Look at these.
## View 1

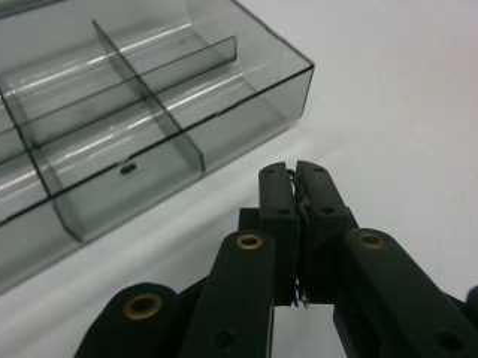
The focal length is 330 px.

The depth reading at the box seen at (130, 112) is 18.3 centimetres.
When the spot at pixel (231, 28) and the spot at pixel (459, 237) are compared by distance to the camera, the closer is the spot at pixel (459, 237).
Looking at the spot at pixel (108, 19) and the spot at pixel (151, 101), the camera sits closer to the spot at pixel (151, 101).
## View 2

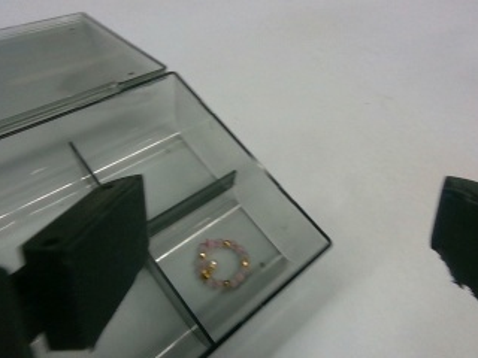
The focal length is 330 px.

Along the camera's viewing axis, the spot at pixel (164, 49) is 25.2 centimetres out.
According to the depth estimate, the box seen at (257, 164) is 15.5 centimetres from the camera.
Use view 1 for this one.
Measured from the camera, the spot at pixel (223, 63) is 19.7 centimetres away.
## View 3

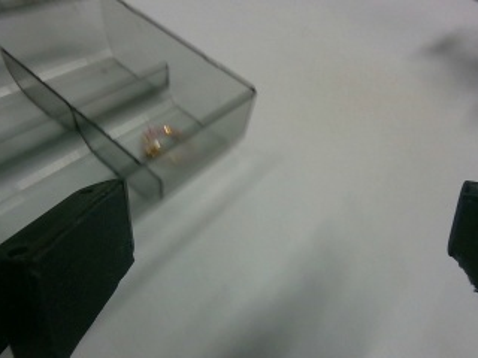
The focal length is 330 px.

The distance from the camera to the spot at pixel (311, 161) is 20.2 centimetres.
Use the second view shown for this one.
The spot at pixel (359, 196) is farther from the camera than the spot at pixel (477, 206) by 14.2 centimetres.
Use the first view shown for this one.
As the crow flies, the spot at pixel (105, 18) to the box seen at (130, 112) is 6.8 centimetres.
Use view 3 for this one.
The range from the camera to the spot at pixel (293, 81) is 25.1 centimetres.
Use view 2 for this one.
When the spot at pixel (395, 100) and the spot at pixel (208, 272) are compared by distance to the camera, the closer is the spot at pixel (208, 272).
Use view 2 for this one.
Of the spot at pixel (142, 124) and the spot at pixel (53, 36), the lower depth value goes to the spot at pixel (142, 124).
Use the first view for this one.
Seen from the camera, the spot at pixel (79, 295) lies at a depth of 13.8 centimetres.
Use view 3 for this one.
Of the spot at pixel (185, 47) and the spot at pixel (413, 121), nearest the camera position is the spot at pixel (185, 47).
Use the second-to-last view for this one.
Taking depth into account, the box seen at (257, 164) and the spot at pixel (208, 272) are 6.2 centimetres apart.
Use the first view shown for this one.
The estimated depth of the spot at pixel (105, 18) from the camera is 20.2 centimetres.
